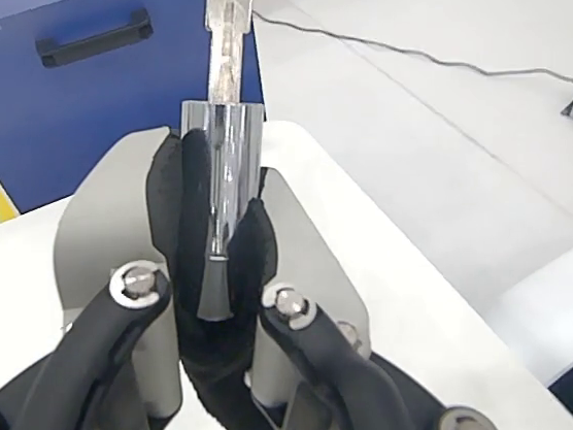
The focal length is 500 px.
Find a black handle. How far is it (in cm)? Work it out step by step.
Pixel: (133, 32)
Edges: (39, 56), (151, 22)
Size in the image = √((151 − 39)² + (56 − 22)²) = 117 px
True size ≈ 13.9 cm
Depth = focal length × true size ÷ size in the image = 500 × 13.9 ÷ 117 = 59.4 cm
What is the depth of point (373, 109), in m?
1.64
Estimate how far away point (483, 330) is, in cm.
42.3
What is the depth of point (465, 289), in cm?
111.7
